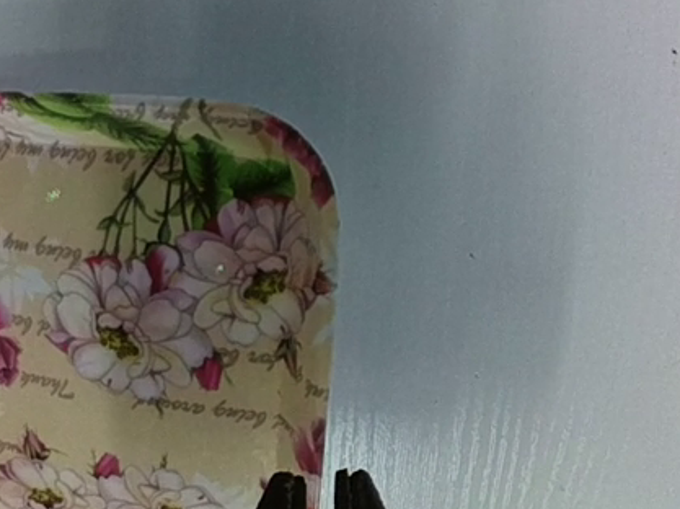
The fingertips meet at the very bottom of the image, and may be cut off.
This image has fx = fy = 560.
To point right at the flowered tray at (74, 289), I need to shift 6 centimetres left and 2 centimetres up.
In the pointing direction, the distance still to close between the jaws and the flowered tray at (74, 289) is 4 centimetres.
